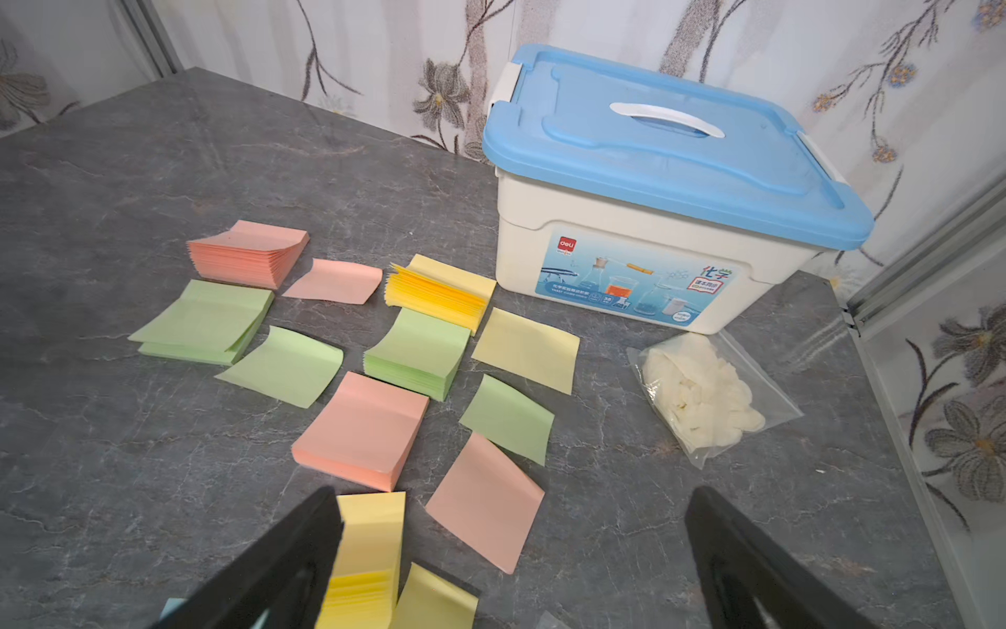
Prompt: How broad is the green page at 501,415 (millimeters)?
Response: 48 millimeters

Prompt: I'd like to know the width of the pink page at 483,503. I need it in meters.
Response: 0.078 meters

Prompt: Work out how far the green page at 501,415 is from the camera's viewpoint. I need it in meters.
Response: 0.332 meters

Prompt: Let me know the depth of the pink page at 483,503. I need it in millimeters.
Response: 286 millimeters

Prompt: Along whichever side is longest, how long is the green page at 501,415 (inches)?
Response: 3.1 inches

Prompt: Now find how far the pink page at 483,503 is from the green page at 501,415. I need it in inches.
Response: 2.8 inches

